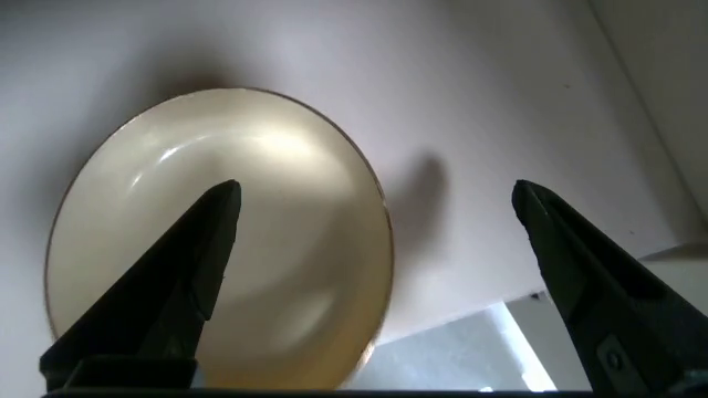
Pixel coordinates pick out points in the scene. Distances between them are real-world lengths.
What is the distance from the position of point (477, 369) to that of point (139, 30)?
572 mm

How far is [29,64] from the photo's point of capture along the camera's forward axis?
199 mm

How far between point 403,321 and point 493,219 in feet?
0.256

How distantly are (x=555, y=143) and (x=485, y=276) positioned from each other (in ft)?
0.291

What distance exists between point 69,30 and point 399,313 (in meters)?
0.244

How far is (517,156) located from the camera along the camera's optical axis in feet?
0.703

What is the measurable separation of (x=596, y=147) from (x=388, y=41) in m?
0.134

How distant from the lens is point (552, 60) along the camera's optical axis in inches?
8.24

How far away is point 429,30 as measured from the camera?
222mm

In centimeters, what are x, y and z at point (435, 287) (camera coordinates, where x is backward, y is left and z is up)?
(-20.4, -4.6, -5.1)

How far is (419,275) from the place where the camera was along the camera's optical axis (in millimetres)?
206

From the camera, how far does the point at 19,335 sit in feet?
0.612

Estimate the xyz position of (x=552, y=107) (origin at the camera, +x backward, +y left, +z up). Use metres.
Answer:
(-0.211, -0.116, 0.052)

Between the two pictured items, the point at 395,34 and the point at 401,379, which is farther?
the point at 401,379

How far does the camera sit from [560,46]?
0.682 feet

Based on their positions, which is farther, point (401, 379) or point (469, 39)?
point (401, 379)

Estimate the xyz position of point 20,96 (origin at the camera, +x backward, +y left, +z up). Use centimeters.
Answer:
(-19.6, 18.1, 5.5)

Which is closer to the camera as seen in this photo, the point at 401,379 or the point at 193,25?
the point at 193,25

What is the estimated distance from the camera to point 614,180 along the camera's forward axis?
0.198 meters

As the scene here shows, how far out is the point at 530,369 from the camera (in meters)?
0.530

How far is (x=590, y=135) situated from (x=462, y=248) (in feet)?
0.313
